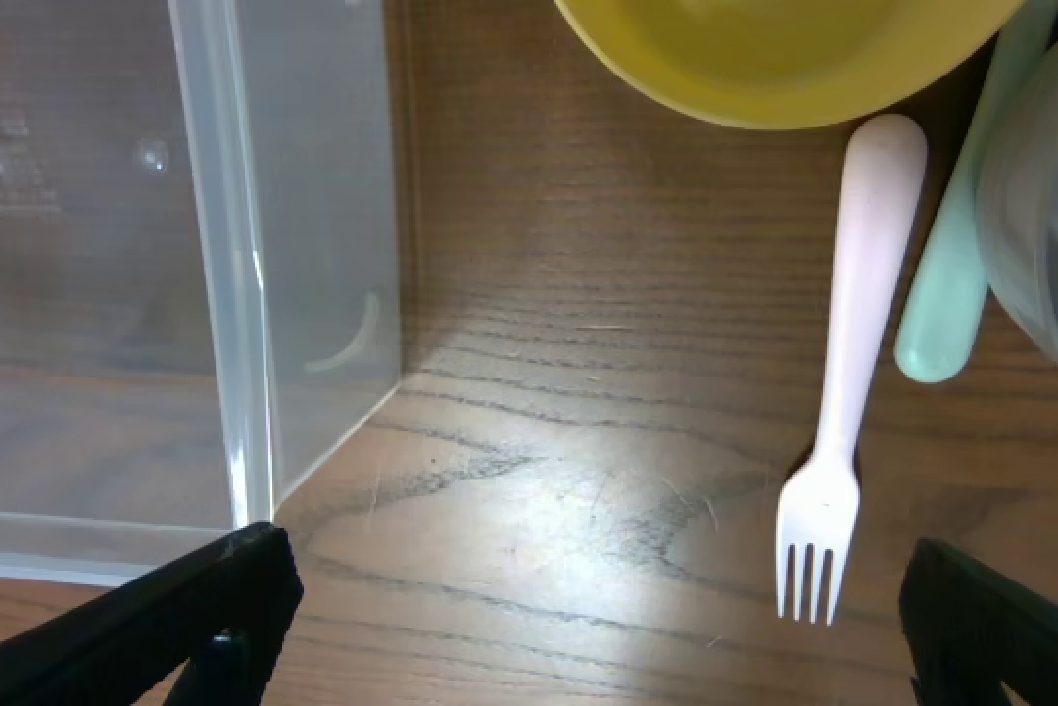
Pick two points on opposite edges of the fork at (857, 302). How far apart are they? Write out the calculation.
Actual size ≈ 16.7 cm
Edge pixels: (796, 618), (894, 114)
Apparent size = sqrt((894 - 796)^2 + (618 - 114)^2) = 513 px
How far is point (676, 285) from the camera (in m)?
0.202
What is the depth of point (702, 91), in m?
0.155
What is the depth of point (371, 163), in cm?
20.5
